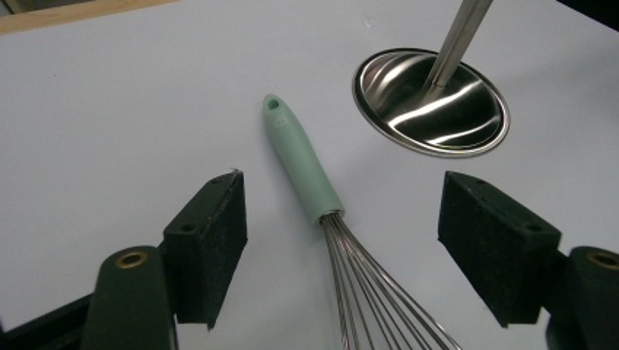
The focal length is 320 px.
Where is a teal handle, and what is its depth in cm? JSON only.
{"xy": [321, 200], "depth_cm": 19.2}
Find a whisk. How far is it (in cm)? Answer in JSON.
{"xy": [386, 321], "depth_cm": 17.9}
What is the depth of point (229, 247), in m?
0.09
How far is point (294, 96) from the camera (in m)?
0.28
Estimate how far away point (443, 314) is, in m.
0.18
